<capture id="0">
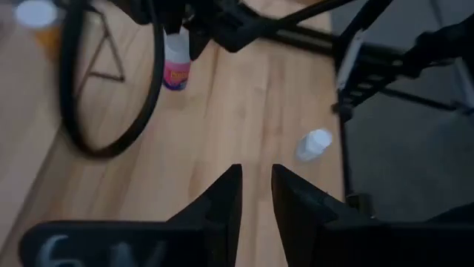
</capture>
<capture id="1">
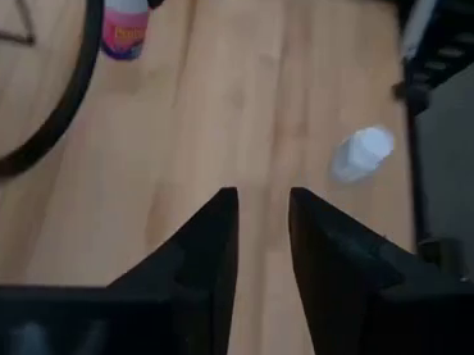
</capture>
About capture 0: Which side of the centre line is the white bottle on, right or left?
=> Right.
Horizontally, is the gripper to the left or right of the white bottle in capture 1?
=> Left.
